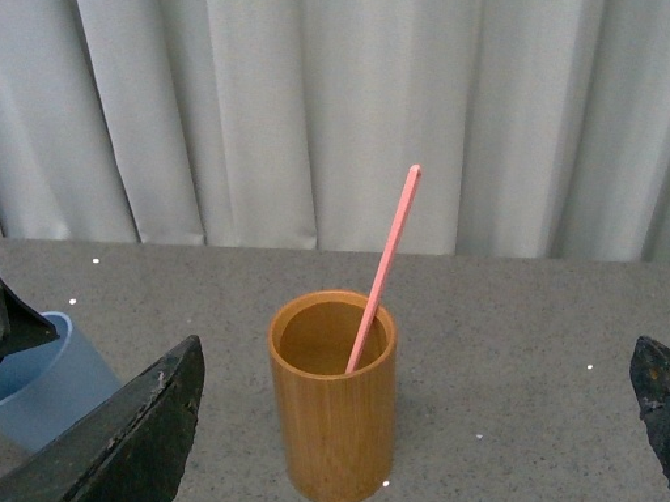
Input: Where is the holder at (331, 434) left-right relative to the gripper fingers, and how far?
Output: Roughly 28 millimeters to the left for the holder at (331, 434).
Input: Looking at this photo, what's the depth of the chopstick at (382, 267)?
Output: Maybe 338 millimeters.
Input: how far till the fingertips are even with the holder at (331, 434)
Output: It's 139 millimeters.
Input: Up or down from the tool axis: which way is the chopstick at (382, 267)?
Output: For pointing at the chopstick at (382, 267), the required vertical shift in the gripper's frame is down.
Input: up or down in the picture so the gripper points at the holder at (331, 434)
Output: Down, toward the holder at (331, 434).
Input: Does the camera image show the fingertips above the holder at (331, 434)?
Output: Yes.
